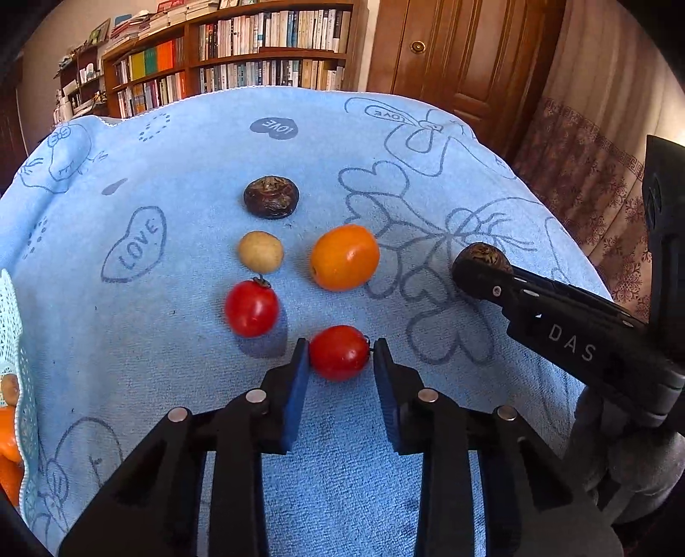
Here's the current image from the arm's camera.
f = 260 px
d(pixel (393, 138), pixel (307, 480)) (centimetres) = 36.2
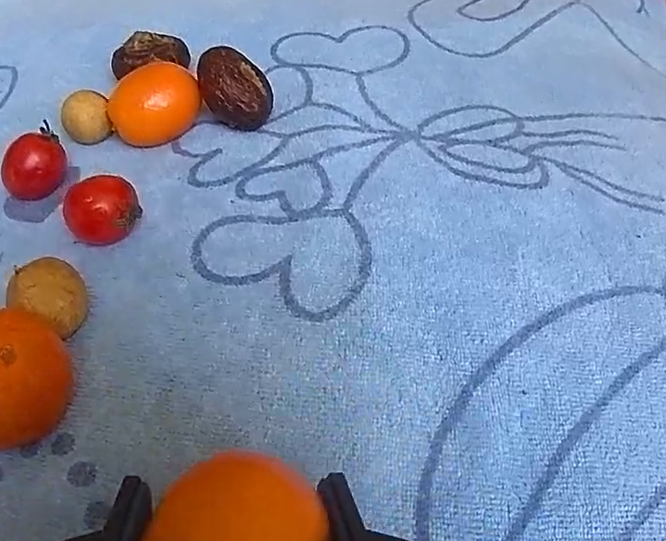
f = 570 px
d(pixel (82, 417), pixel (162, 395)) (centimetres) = 2.4
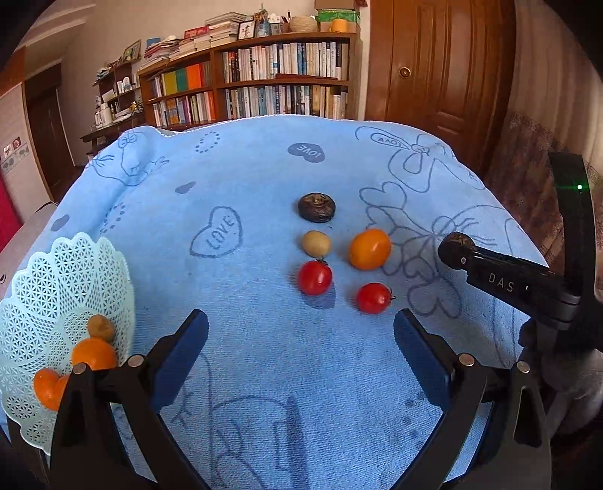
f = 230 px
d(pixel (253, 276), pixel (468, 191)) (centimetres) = 38.6
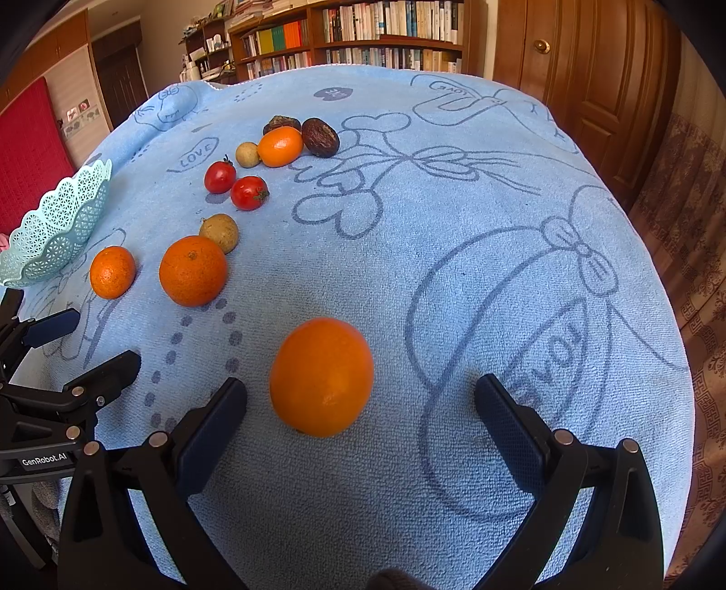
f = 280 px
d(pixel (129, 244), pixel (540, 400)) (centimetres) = 30.8
